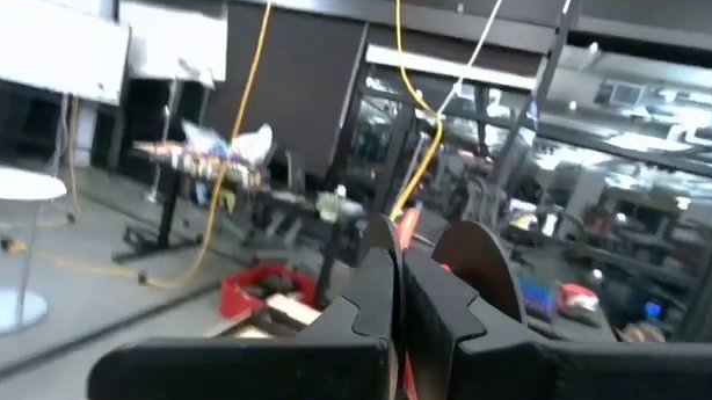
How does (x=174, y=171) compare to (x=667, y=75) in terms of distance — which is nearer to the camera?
(x=174, y=171)

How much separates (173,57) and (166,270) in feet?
8.76

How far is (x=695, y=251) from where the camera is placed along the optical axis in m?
3.21

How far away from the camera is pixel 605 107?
11.056 feet

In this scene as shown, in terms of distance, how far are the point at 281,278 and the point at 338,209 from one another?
3.103 feet

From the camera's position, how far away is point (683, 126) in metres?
3.21

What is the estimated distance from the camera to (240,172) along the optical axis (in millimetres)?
2540

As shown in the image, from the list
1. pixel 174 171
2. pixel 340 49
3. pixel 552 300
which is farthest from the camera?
pixel 340 49

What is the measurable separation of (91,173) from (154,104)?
132.4cm

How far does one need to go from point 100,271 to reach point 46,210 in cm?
132.8

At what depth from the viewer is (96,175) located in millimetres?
4829

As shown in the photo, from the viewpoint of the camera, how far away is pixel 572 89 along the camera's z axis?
3426 mm

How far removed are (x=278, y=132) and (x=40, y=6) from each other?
7.975ft

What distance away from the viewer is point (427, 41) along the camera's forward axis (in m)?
3.40

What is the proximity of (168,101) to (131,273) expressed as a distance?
2631 millimetres

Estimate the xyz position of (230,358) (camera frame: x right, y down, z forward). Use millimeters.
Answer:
(-12, 15, 34)

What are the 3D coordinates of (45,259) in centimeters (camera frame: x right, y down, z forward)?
(-213.5, 40.7, 254.1)

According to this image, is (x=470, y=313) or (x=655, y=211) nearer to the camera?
(x=470, y=313)

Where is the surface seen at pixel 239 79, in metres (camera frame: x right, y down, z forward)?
(-1.219, -1.258, 3.904)

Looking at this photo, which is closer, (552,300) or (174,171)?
(552,300)

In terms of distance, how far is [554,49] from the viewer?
3094 millimetres

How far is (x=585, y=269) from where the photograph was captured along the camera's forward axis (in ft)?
11.57

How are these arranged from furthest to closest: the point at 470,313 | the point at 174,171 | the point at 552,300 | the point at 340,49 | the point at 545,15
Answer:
the point at 340,49
the point at 545,15
the point at 174,171
the point at 552,300
the point at 470,313
